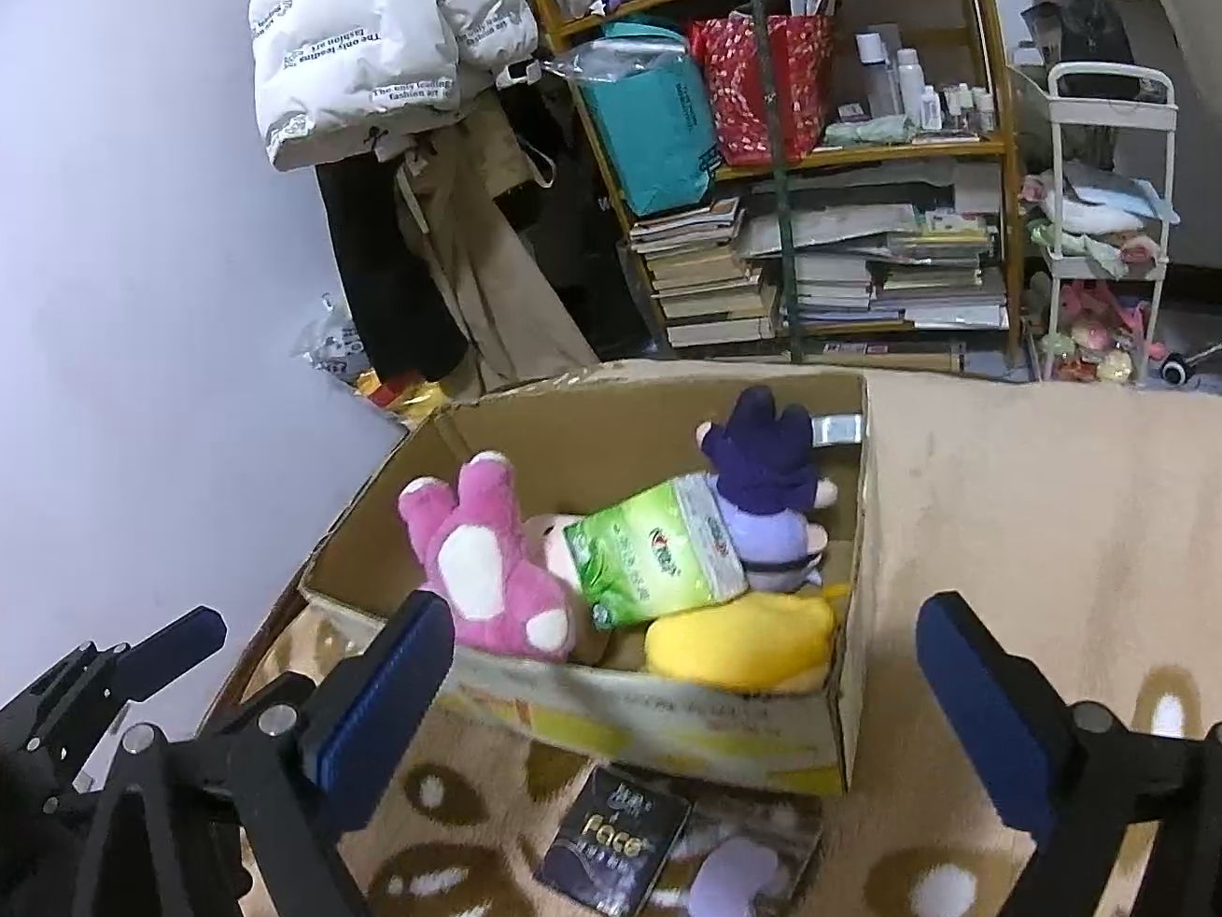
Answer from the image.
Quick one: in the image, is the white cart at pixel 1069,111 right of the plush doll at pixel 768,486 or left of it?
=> right
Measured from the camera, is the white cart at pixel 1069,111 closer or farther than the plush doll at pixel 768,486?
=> farther
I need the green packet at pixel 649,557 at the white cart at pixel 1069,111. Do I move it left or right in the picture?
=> right
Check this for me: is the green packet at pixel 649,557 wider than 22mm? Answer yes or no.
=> yes
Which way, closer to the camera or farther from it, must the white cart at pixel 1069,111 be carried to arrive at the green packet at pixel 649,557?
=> closer
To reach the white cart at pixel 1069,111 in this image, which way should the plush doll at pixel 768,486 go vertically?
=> up
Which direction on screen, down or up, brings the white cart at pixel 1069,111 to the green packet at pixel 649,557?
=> down
